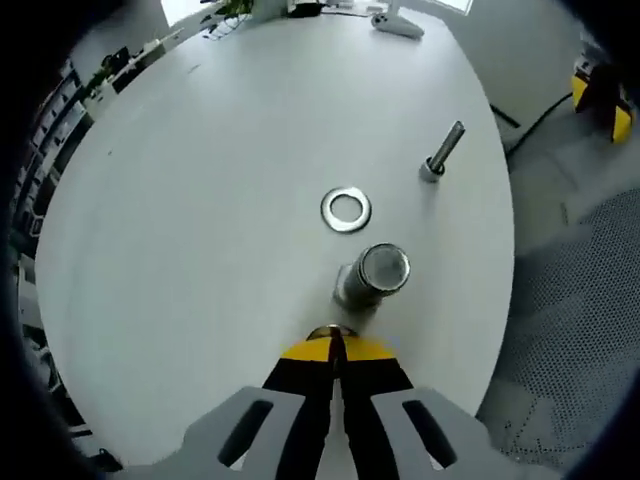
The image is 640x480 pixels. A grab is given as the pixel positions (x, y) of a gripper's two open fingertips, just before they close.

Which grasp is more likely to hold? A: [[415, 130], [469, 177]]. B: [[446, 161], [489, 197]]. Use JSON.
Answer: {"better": "A", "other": "finger_hits_object"}

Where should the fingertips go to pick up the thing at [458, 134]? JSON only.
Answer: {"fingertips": [[432, 147], [456, 155]]}

